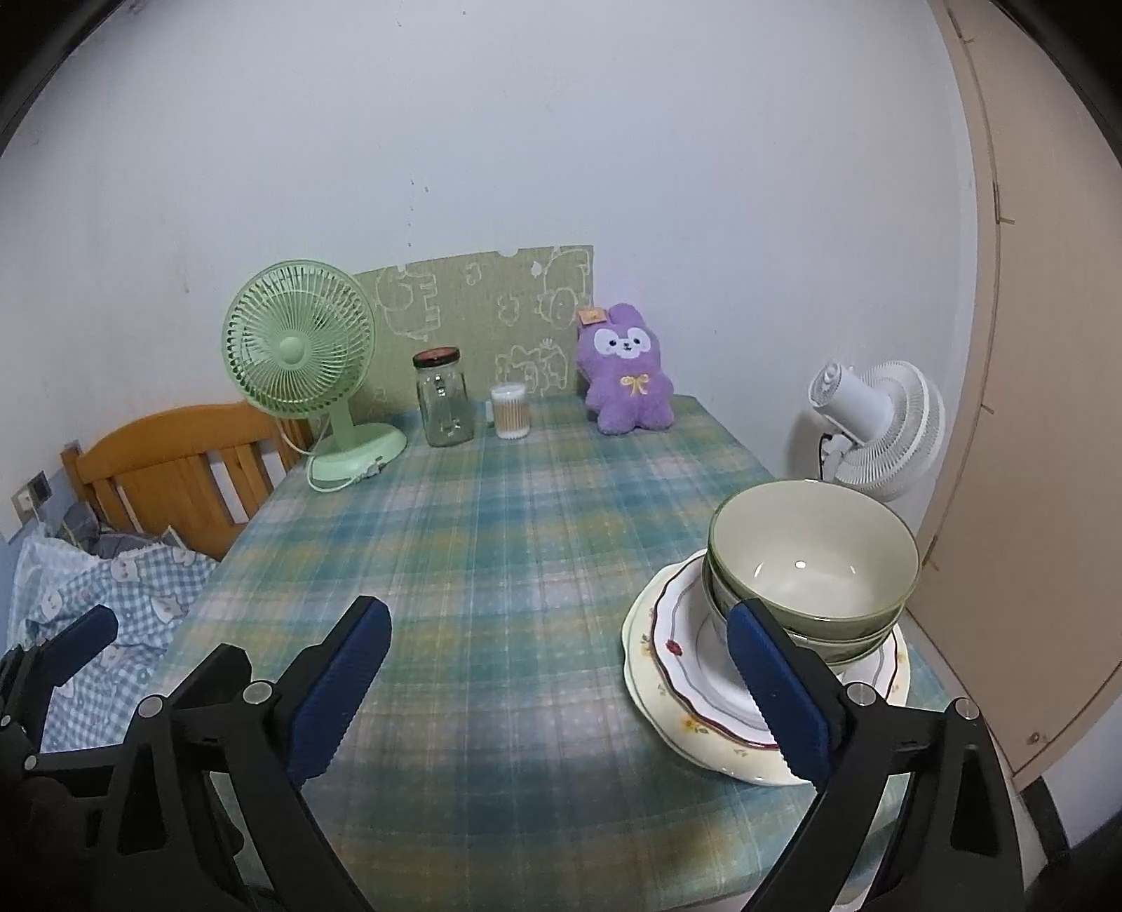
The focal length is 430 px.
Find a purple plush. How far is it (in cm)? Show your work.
Location: (628, 369)
Opposite edges: (585, 378), (661, 361)
Span in the image = √((661 − 585)² + (378 − 361)²) = 78 px
Real span ≈ 12.0 cm
Depth = focal length × real span / span in the image = 430 × 12.0 / 78 = 66.2 cm
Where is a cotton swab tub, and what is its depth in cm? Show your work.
Location: (510, 411)
Opposite edges: (503, 383), (511, 440)
Span in the image = √((511 − 503)² + (440 − 383)²) = 58 px
Real span ≈ 8.7 cm
Depth = focal length × real span / span in the image = 430 × 8.7 / 58 = 64.5 cm
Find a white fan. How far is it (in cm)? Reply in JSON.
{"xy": [877, 428], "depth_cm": 62.1}
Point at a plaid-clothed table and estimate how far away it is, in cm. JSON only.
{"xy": [491, 562], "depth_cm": 40.6}
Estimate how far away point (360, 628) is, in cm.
9.2
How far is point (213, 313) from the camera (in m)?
0.588
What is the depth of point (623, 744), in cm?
23.8
